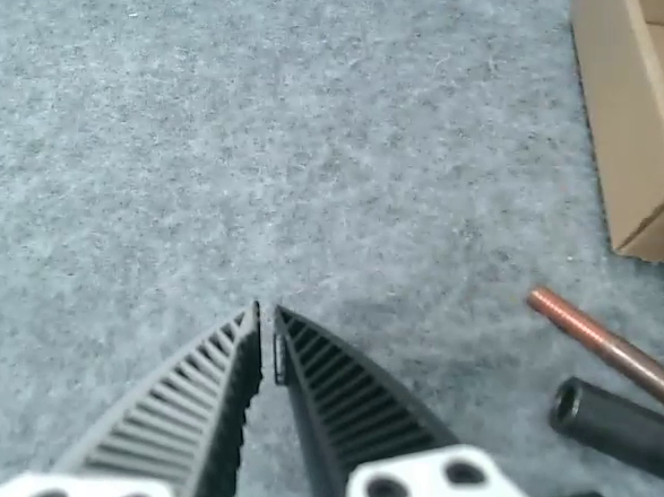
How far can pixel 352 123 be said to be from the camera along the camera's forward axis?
0.215m

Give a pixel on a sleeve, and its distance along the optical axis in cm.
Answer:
(614, 421), 15.5 cm

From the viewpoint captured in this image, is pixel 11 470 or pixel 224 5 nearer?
pixel 11 470

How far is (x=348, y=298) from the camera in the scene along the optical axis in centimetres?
18.5

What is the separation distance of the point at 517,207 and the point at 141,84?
165mm

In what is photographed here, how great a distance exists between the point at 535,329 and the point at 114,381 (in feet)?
0.482

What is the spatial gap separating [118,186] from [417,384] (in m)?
0.133

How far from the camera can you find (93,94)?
0.699 ft

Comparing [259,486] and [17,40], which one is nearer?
[259,486]

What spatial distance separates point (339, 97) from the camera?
0.724 ft

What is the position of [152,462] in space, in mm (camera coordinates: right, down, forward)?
(-30, 36, 86)

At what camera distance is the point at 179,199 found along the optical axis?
0.631ft

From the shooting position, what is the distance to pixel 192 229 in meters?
0.189

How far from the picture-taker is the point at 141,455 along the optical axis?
8.7 cm

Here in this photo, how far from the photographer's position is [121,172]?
0.644 feet

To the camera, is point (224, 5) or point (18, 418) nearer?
point (18, 418)

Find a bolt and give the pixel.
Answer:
[605,347]

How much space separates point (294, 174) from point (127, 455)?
133 millimetres

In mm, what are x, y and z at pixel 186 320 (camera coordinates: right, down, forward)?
(-51, 25, 179)
